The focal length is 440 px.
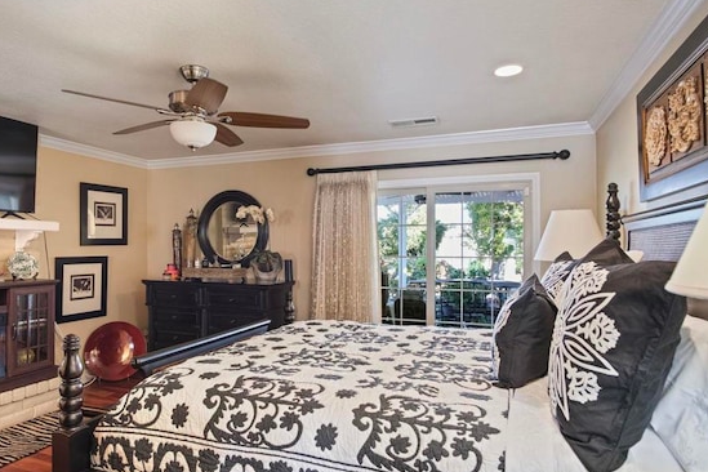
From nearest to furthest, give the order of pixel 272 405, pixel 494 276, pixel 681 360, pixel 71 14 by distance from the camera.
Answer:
pixel 681 360
pixel 272 405
pixel 71 14
pixel 494 276

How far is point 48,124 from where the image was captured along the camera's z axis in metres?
3.75

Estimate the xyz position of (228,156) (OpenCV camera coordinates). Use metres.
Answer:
(-1.42, -0.90, 4.99)

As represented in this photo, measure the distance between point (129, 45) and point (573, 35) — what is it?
231 centimetres

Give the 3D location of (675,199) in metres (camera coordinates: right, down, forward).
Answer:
(1.53, -0.17, 2.20)

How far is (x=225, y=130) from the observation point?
2.87m

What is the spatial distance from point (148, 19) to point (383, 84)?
1474mm

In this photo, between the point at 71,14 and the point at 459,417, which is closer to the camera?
the point at 459,417

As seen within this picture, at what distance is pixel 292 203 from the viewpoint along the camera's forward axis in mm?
4800

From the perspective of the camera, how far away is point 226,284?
14.7 ft

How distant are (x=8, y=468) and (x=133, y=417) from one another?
182 cm

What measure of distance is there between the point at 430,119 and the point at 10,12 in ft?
9.34

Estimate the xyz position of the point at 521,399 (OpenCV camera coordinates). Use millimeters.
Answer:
(585, 572, 1583)

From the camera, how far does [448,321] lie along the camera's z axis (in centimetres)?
438

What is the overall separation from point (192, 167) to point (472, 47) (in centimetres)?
375

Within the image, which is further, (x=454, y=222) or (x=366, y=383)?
(x=454, y=222)

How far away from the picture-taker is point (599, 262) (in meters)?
1.72

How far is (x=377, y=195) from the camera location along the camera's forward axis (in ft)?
14.8

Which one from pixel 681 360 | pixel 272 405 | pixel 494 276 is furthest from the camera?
pixel 494 276

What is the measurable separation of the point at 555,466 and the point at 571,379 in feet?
0.80

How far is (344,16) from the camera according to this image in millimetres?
2090

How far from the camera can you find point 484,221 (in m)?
4.29
